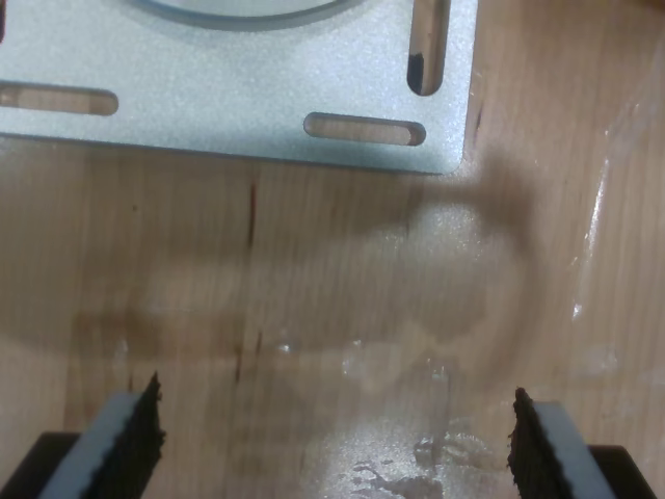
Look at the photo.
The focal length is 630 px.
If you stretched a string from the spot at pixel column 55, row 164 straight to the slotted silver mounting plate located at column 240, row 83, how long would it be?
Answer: 51 mm
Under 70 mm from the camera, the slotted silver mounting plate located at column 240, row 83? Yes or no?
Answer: no
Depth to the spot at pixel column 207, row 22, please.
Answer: 155 mm
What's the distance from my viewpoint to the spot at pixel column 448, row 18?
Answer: 163 mm
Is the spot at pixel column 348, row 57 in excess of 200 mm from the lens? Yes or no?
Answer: no
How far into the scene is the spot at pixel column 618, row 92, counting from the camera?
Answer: 174 mm
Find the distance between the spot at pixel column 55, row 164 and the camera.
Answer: 161 mm
